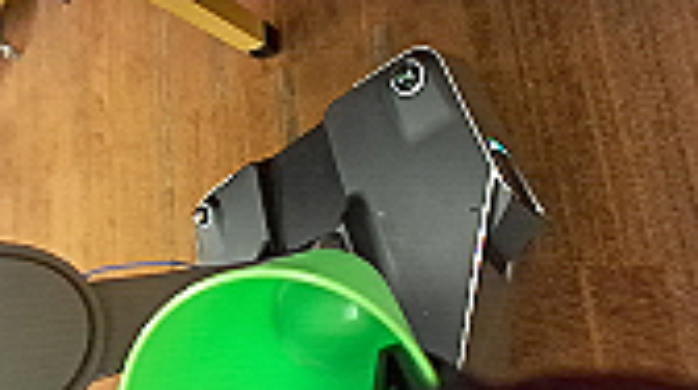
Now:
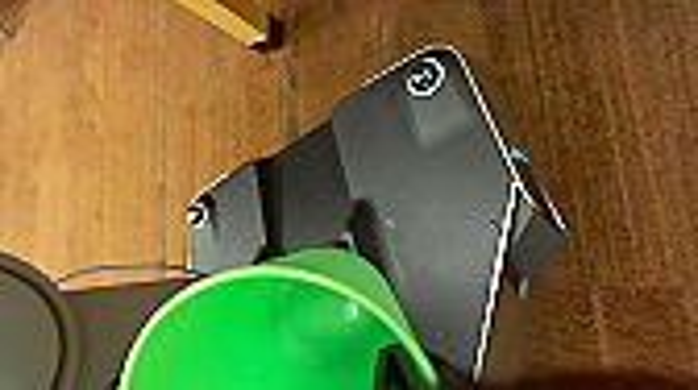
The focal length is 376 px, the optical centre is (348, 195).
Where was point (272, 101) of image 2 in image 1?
[271, 105]
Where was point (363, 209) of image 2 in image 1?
[355, 204]
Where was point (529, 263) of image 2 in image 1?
[511, 246]
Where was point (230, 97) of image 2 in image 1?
[231, 103]
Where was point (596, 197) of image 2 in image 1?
[580, 182]
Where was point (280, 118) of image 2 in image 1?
[279, 120]
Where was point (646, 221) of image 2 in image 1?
[628, 204]
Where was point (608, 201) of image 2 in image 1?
[592, 185]
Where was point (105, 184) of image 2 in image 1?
[116, 192]
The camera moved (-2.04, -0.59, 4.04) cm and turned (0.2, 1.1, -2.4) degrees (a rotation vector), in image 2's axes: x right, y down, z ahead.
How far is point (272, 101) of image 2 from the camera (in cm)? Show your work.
In image 1: (271, 105)
Lens distortion: small
With the camera's turn undone = (271, 105) rotated by (-0.2, -1.1, 2.4) degrees = (267, 103)
Parallax in x = 267 - 272 = -5 px, too small to triangulate
Depth by eye ≈ 107.5 cm
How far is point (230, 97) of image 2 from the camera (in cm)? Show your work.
In image 1: (231, 103)
Lens distortion: small
With the camera's turn undone = (231, 103) rotated by (-0.2, -1.1, 2.4) degrees = (227, 99)
Parallax in x = 227 - 230 = -3 px, too small to triangulate
Depth by eye ≈ 117.0 cm
